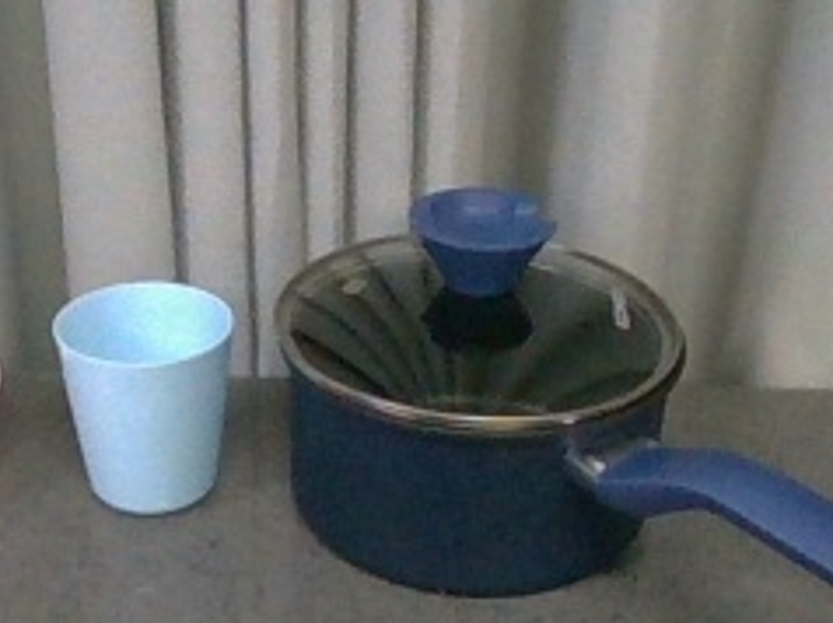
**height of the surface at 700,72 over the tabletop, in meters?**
Approximately 0.159 metres

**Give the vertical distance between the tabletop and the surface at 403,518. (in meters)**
Approximately 0.036 metres

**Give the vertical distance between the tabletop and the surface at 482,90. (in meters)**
Approximately 0.154 metres

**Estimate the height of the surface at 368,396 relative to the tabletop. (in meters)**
Approximately 0.089 metres

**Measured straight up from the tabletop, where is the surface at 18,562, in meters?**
Approximately 0.000 metres

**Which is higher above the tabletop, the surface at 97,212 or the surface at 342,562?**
The surface at 97,212

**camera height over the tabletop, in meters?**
Approximately 0.347 metres

